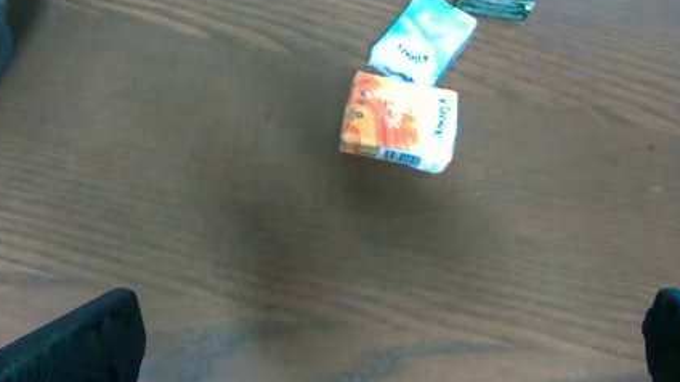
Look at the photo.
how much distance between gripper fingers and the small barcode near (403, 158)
roughly 252 millimeters
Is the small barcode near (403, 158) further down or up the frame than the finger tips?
up
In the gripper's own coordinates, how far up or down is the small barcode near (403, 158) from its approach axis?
93 millimeters down
